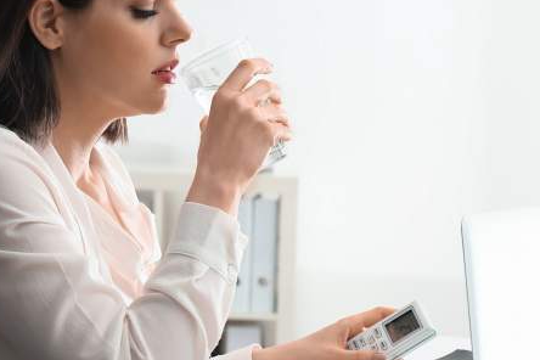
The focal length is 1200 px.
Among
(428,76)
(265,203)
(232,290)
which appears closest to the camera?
(232,290)

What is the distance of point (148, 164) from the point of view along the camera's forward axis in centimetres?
344

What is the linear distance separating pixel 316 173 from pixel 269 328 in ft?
2.21

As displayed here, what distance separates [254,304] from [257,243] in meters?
0.16

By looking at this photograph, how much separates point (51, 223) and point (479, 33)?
9.20 feet

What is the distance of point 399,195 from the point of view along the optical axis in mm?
3806

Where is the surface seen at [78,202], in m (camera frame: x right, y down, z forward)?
(-0.22, 0.03, 1.39)

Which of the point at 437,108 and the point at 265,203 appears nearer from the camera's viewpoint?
the point at 265,203

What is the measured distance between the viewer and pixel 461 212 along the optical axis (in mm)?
3856

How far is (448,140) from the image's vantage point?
3.83 meters

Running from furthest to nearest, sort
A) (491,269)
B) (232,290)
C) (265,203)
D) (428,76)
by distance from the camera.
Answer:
(428,76) > (265,203) > (232,290) > (491,269)

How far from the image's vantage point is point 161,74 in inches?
55.6

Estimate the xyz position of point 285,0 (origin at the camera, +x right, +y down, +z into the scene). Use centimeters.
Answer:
(5, -54, 363)

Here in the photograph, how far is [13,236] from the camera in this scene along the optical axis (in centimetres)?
122

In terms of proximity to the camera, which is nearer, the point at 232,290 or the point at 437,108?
the point at 232,290

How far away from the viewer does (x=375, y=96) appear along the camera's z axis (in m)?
3.76

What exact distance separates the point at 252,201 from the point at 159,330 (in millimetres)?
1999

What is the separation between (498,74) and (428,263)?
65 centimetres

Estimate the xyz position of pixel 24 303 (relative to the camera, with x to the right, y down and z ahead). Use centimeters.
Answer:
(-24, 12, 120)

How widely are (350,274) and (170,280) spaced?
2540mm

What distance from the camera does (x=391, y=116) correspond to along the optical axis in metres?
3.78

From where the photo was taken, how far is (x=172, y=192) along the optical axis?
3185 millimetres
